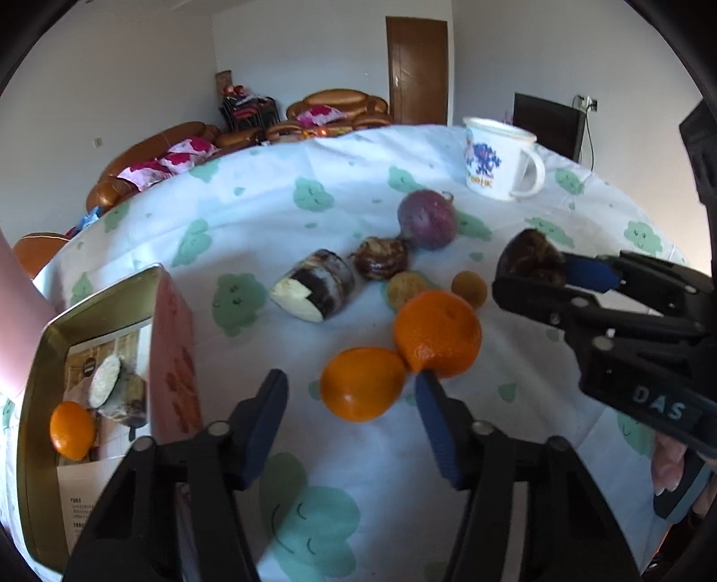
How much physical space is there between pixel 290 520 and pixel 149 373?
3.58 inches

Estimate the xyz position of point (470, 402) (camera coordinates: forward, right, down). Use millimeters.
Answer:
(128, 63, 51)

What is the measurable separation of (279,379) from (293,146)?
0.309m

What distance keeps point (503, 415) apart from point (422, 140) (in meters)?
0.372

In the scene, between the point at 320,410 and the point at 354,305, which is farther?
the point at 354,305

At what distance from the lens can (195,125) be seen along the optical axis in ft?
7.915

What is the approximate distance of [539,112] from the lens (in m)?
1.033

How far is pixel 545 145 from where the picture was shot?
1097 millimetres

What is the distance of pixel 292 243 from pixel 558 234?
0.949ft

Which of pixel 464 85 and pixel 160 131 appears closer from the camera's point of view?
pixel 160 131

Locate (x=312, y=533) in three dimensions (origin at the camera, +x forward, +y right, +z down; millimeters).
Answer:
(88, -17, 99)

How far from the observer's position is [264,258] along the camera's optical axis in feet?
0.735

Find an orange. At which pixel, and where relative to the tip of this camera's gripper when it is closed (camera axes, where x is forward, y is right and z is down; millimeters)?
(363, 383), offset (-18, 6, -2)

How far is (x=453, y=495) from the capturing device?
96 mm

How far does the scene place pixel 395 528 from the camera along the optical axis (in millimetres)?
89

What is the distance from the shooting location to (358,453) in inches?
4.55

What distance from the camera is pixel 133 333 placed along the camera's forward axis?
17.1 centimetres

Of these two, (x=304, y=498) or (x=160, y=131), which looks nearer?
(x=304, y=498)
